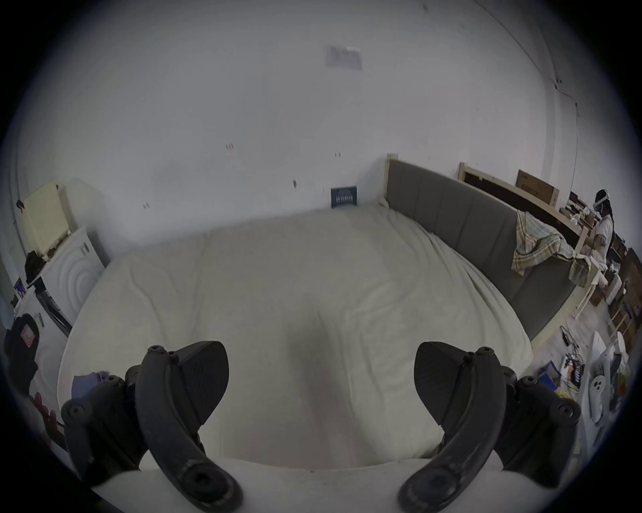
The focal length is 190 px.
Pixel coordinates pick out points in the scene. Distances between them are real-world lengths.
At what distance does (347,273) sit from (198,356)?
23.80 inches

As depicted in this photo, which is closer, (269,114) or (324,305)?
(324,305)

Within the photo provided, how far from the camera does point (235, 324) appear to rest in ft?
1.625

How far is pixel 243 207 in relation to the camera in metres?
1.059

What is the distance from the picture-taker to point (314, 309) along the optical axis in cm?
54.1

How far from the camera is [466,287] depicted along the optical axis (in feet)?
1.733

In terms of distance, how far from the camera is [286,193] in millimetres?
1089

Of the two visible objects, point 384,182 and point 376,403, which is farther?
point 384,182

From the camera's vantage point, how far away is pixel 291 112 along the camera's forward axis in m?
0.827

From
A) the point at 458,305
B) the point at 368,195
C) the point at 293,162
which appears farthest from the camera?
the point at 368,195

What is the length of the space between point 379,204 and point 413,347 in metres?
0.944

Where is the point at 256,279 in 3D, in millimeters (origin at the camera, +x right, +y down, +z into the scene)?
(-230, 81, 648)

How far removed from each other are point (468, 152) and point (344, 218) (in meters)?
1.417

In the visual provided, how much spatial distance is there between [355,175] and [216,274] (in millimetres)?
981

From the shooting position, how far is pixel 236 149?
2.841 ft

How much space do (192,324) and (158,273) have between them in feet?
1.432

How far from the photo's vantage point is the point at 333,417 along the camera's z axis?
30.9 centimetres

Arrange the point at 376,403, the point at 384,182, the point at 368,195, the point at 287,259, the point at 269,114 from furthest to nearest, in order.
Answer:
the point at 368,195
the point at 384,182
the point at 269,114
the point at 287,259
the point at 376,403

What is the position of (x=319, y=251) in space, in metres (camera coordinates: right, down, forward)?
(-0.006, -0.020, 0.770)

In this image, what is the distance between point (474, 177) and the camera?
3.824 ft

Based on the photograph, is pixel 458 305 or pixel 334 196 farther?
pixel 334 196

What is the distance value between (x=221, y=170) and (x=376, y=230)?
2.939 ft

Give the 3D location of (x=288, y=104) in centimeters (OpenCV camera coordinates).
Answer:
(-17.6, -81.9, 79.6)
